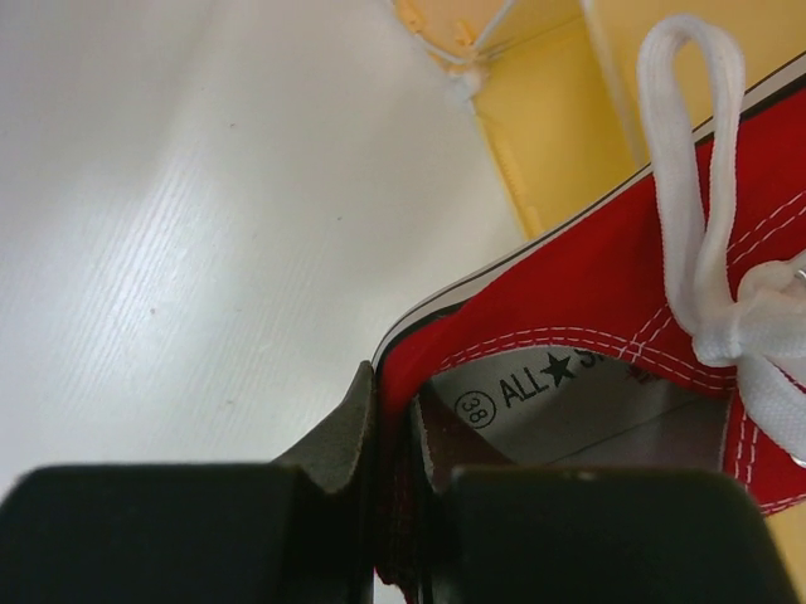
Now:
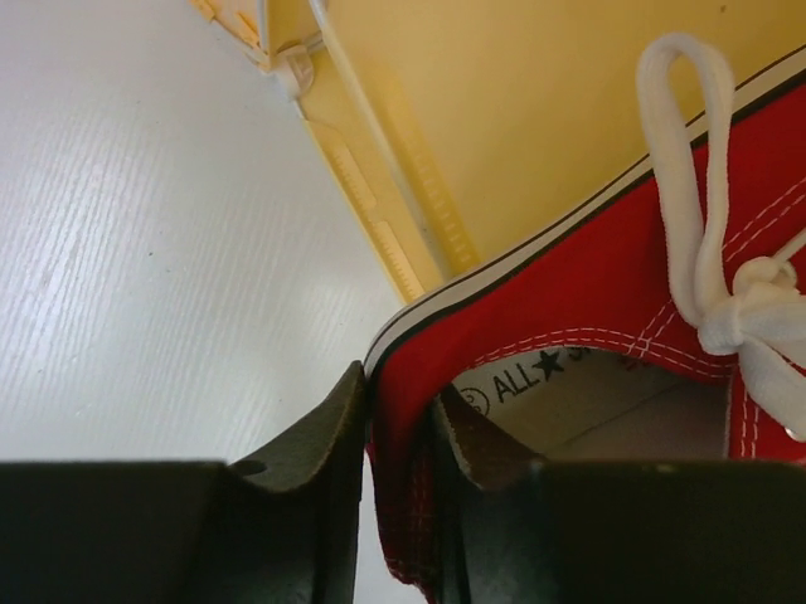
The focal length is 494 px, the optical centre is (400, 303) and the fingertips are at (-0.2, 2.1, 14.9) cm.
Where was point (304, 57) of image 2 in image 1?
[486, 63]
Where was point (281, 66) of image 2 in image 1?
[472, 68]
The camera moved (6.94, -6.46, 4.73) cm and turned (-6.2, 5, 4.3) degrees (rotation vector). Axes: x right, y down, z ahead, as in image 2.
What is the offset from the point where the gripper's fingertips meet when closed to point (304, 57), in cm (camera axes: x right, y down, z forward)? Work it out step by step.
In image 1: (486, 63)
Lens distortion: small
Corrected for the turn = (486, 63) rotated by (6.2, -5, -4.3) degrees = (425, -9)
Parallax in x = 425 - 304 = 121 px
Pixels from centre = 425 - 400 = 25 px
Depth = (focal length * move right - pixels from centre * move ahead) / parallax = (494 * 6.94 - 25 * 4.73) / 121 = (3428.36 - 118.25) / 121 = 3310.11 / 121 = 27.4 cm
Right of the camera ~ -5.4 cm
Down from the camera ~ -13.8 cm
Offset = (right, down, depth) - fingertips = (-5.4, -13.8, 27.4) - (-0.2, 2.1, 14.9) = (-5.2, -15.9, 12.5) cm
Would the fingertips close on that exact spot? no
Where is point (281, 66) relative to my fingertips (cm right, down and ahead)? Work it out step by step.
In image 1: (472, 68)
Lens distortion: small
Corrected for the turn = (472, 68) rotated by (6.2, -5, -4.3) degrees = (411, -3)
Parallax in x = 411 - 281 = 130 px
Pixels from centre = 411 - 400 = 11 px
Depth = (focal length * move right - pixels from centre * move ahead) / parallax = (494 * 6.94 - 11 * 4.73) / 130 = (3428.36 - 52.03) / 130 = 3376.33 / 130 = 26.0 cm
Right of the camera = (x - centre x) * depth / focal length = (281 - 400) * 26.0 / 494 = -6.3 cm
Down from the camera = (y - centre y) * depth / focal length = (66 - 303) * 26.0 / 494 = -12.5 cm
Offset = (right, down, depth) - fingertips = (-6.3, -12.5, 26.0) - (-0.2, 2.1, 14.9) = (-6.1, -14.6, 11.1) cm
Would the fingertips close on that exact spot? no
